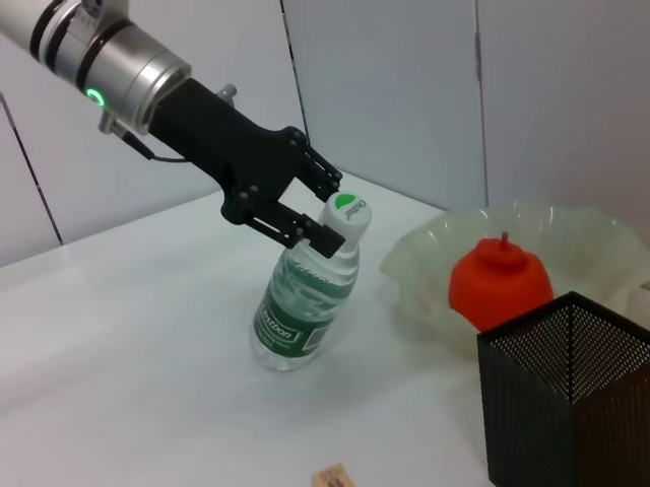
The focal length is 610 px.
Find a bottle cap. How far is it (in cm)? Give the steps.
Location: (346, 213)
Edges: (329, 199), (364, 232)
Span in pixels = √((364 − 329)² + (232 − 199)²) = 48 px
Physical span ≈ 3.4 cm
Distance from the camera = focal length × physical span / span in pixels = 610 × 3.4 / 48 = 43.2 cm
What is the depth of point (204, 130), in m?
0.372
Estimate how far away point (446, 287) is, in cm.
57.0
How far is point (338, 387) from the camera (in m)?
0.491
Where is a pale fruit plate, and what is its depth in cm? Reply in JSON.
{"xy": [592, 254], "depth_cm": 54.9}
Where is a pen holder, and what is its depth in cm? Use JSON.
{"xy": [565, 369], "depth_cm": 38.4}
